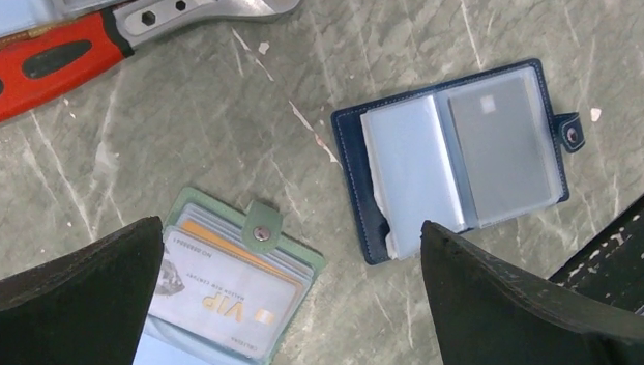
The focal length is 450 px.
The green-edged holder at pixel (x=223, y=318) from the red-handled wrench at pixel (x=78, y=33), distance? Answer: Around 19.1 cm.
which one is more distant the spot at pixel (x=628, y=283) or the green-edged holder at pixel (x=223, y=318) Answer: The spot at pixel (x=628, y=283) sits farther back.
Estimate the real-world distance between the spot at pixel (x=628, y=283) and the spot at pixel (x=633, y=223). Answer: They're about 4.6 cm apart.
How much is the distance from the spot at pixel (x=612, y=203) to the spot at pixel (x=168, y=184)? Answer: Straight line: 32.0 cm.
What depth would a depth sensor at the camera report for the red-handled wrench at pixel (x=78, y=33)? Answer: 25.3 cm from the camera.
